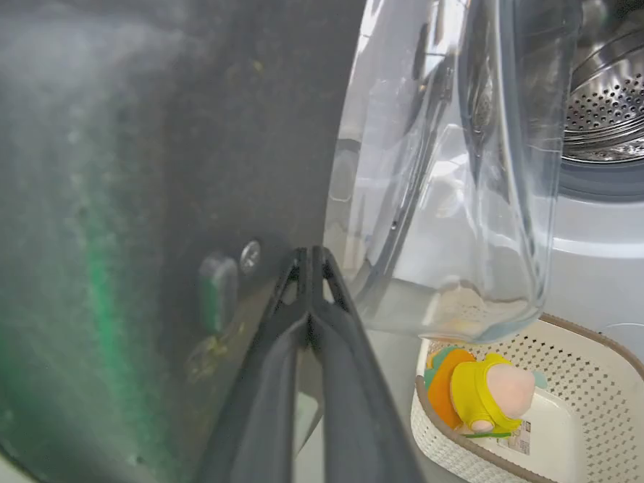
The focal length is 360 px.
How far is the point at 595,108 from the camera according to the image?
2.220ft

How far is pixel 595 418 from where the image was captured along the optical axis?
0.52 metres

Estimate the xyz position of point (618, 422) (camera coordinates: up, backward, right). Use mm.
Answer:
(-250, -475, 408)

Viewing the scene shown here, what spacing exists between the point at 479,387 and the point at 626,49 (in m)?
0.65

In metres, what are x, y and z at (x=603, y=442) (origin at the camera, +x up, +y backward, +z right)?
(-0.285, -0.487, 0.396)

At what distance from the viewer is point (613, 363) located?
0.49 metres

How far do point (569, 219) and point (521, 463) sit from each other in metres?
0.36

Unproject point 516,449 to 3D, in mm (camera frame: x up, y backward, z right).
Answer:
(-310, -522, 289)

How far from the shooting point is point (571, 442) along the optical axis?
1.735 feet

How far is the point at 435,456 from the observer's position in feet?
1.55

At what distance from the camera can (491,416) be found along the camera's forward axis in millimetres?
447

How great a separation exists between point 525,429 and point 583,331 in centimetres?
17.7

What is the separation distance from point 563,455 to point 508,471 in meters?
0.22

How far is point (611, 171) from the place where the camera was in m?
0.45

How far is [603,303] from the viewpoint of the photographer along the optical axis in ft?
1.75

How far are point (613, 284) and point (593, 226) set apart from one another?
99 mm

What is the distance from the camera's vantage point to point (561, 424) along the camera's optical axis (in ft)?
1.80
